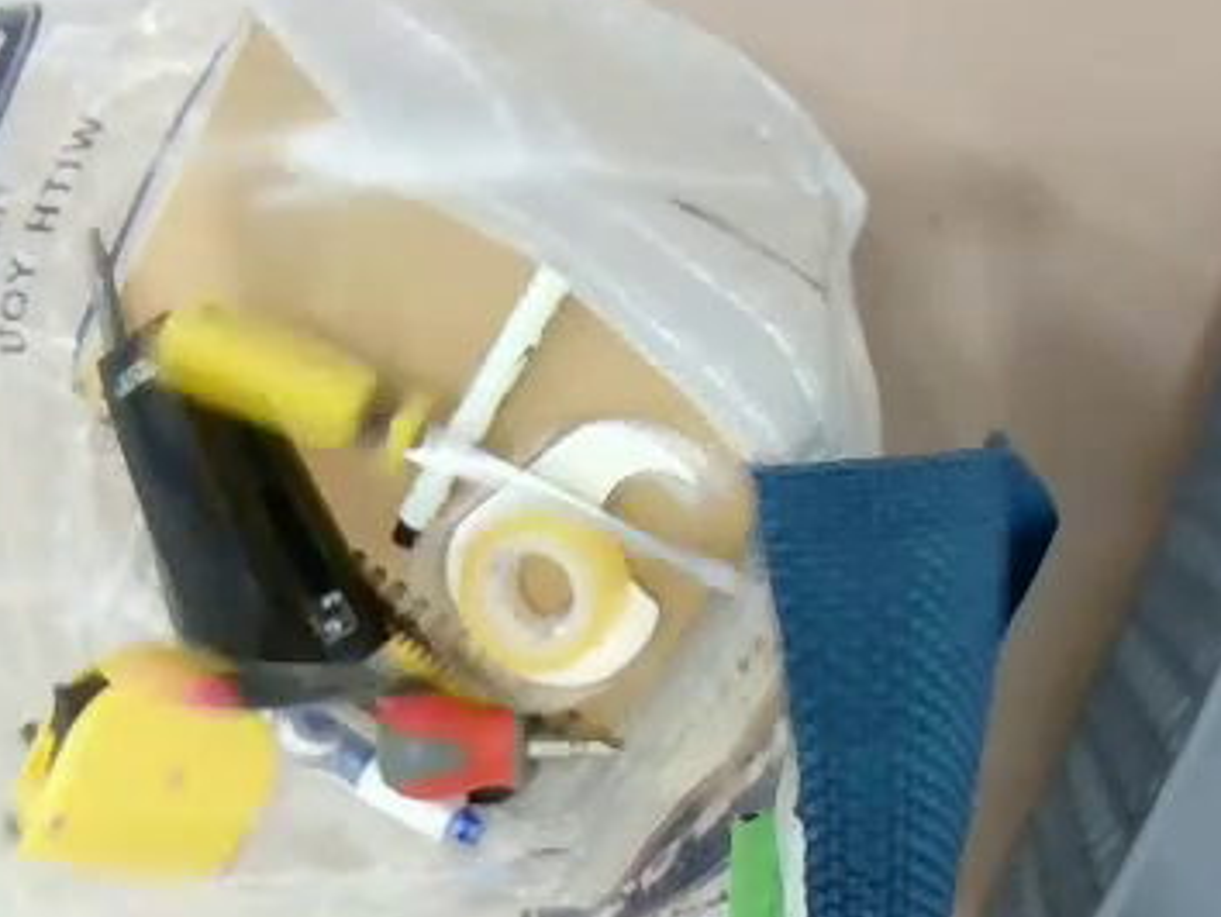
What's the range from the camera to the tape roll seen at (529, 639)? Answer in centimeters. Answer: 34.2 centimeters
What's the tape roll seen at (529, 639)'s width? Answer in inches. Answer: 1.9 inches
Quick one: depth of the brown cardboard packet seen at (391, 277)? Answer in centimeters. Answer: 34.9 centimeters
